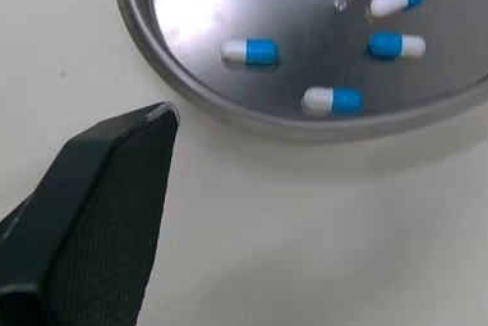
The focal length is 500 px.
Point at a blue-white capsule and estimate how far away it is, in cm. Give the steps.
Position in the image: (385, 44)
Edge pixels: (369, 45), (424, 45)
Size in pixels = 424 - 369 = 55 px
Actual size: about 2.0 cm
Distance from the camera = focal length * actual size / size in pixels = 500 * 2.0 / 55 = 18.2 cm
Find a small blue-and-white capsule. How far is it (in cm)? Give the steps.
Position in the image: (243, 50)
Edge pixels: (221, 51), (277, 51)
Size in pixels = 277 - 221 = 56 px
Actual size: about 1.8 cm
Distance from the camera = focal length * actual size / size in pixels = 500 * 1.8 / 56 = 16.1 cm
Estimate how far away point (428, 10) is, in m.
0.184
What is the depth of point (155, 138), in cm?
8.7
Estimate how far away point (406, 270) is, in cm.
14.5
